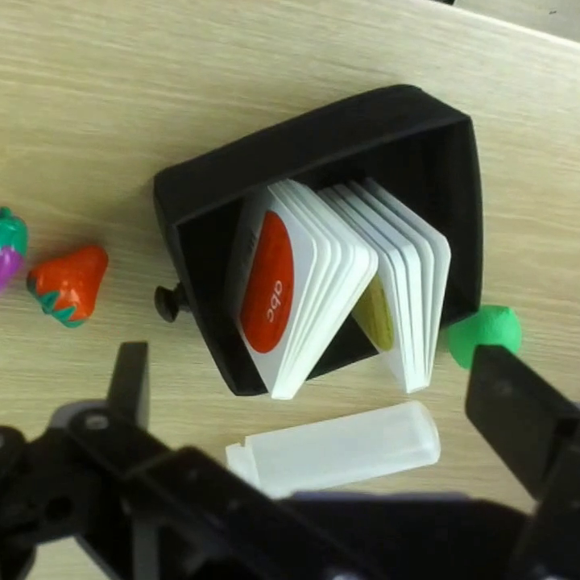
In this image, the depth of the toy strawberry is roughly 345 mm.
The span of the toy strawberry from edge to edge is 42 mm.
